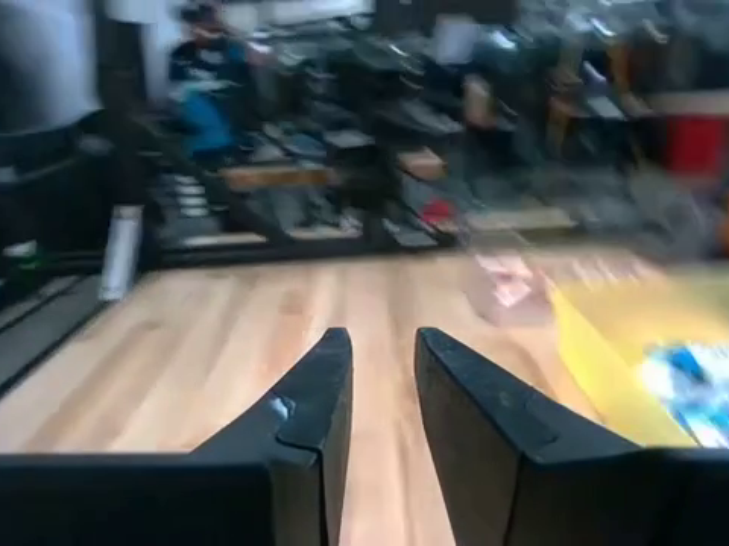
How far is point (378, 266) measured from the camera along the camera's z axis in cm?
67.5

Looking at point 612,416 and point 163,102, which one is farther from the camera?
point 163,102

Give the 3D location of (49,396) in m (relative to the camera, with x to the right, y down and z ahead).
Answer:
(-0.286, 0.112, 0.436)

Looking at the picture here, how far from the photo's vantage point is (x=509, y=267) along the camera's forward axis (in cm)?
62.5

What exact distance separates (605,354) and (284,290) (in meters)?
0.39

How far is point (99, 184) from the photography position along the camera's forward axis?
0.72 meters

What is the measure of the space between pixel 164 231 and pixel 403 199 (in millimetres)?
374

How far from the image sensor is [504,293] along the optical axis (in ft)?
1.84

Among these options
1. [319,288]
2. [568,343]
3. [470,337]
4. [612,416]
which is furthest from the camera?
[319,288]

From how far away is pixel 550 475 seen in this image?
53 millimetres

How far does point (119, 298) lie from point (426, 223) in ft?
1.47

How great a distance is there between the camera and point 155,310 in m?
0.60

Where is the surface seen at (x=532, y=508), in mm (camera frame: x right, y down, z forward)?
(19, 27, 58)

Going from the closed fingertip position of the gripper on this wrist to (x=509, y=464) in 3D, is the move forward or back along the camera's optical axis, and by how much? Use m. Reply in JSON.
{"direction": "back", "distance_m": 0.047}

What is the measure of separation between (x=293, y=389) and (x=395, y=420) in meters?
0.31

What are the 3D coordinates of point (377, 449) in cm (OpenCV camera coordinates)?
(0.9, 12.2, 34.4)

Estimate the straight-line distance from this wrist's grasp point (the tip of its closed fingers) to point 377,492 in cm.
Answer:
23.1

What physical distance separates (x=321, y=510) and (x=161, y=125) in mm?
762

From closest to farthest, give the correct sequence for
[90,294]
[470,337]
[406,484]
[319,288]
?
1. [406,484]
2. [470,337]
3. [319,288]
4. [90,294]

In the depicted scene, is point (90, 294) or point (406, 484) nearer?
point (406, 484)

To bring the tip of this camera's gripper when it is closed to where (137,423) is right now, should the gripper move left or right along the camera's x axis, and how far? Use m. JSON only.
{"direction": "left", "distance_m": 0.188}

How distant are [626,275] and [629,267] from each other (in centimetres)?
2.5

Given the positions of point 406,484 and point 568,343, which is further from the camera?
point 568,343

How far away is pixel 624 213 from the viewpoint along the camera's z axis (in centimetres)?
75.0

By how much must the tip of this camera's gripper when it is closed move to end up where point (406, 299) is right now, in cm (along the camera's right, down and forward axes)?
(4.0, 1.2, 45.8)

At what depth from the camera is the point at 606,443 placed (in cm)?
6.1

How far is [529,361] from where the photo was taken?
1.414 feet
